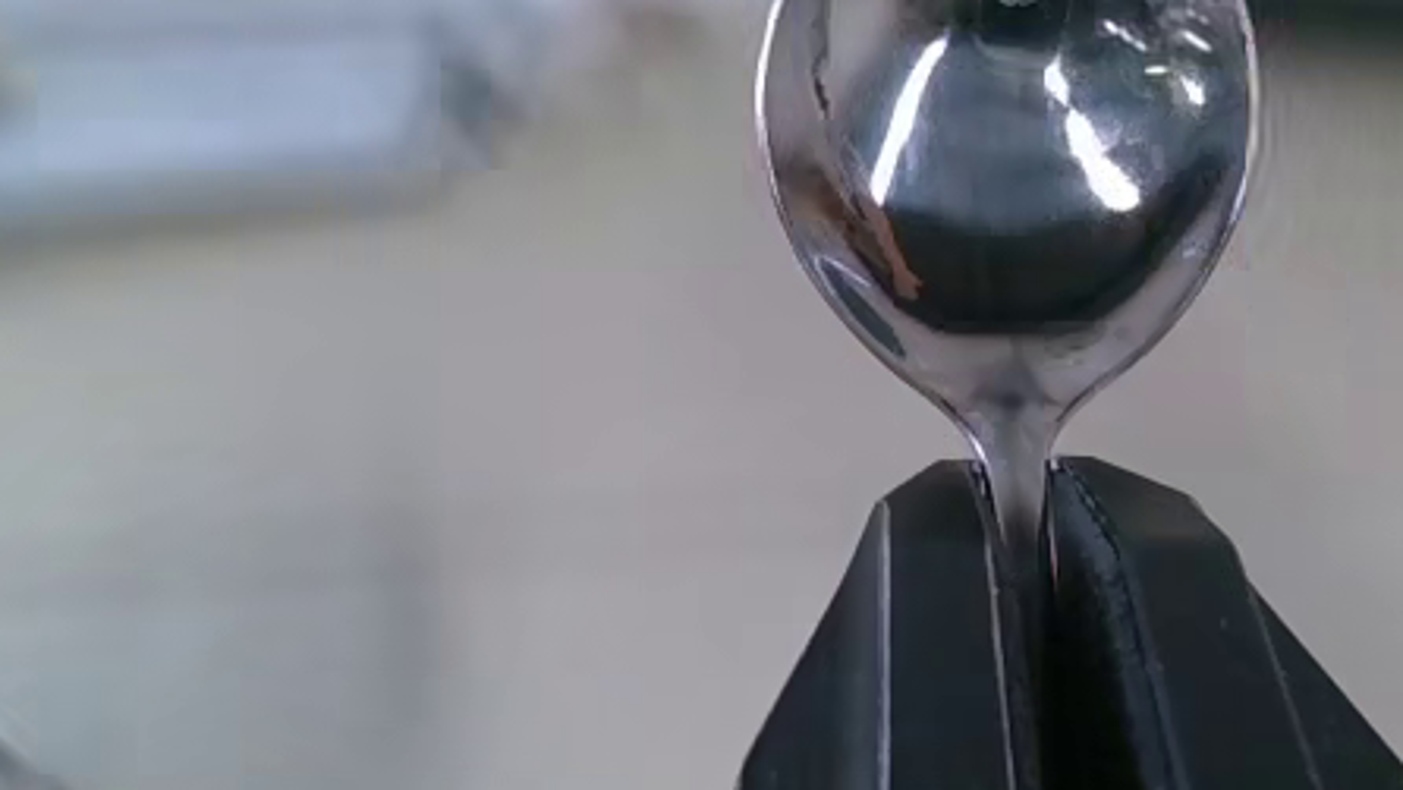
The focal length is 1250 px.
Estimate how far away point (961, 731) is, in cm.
6.2
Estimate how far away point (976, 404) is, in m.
0.103
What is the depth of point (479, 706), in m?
0.262
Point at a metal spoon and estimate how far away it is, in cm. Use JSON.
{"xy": [1008, 58], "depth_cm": 10.8}
